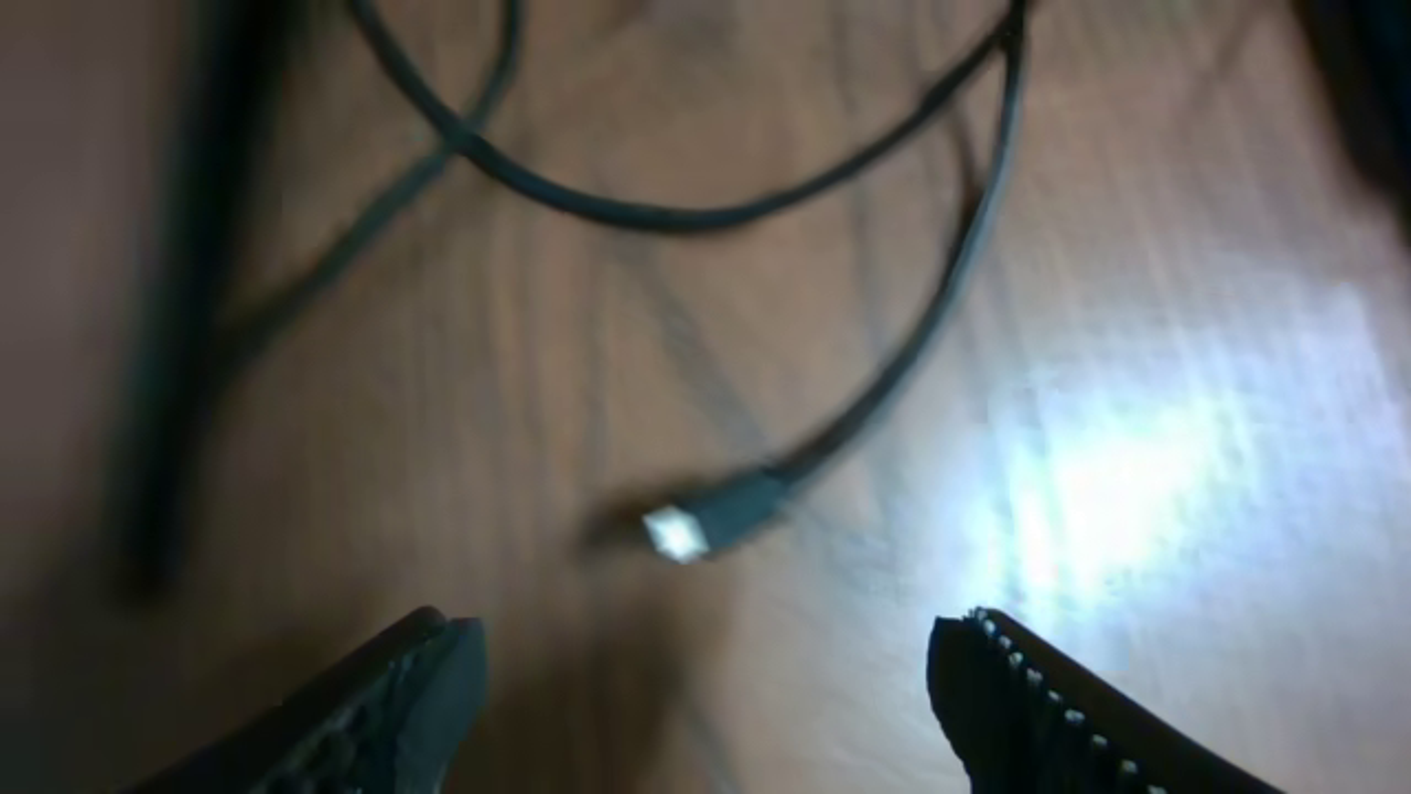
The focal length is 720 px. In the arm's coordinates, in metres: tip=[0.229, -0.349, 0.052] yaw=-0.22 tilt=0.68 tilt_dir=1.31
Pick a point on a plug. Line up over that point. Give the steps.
Plug: at (704, 526)
Where the gripper would land: (696, 616)
Error right in the picture ≈ 0.001 m
Error up in the picture ≈ 0.020 m
Picture right, in the arm's axes = (cos(yaw), sin(yaw)) = (cos(-0.22), sin(-0.22)) = (0.976, -0.218)
Picture up, in the arm's axes = (-sin(yaw), cos(yaw)) = (0.218, 0.976)
Move = error right × picture right + error up × picture up = 0.001 × (0.976, -0.218) + 0.020 × (0.218, 0.976) = (0.005, 0.019) m
New position = tip + move = (0.229, -0.349) + (0.005, 0.019) = (0.234, -0.330) m
Length of the move = √(0.005² + 0.019²) = 0.01965 m
Lined up before moving (within 0.02 m)? 0.01965 < 0.02, so yes
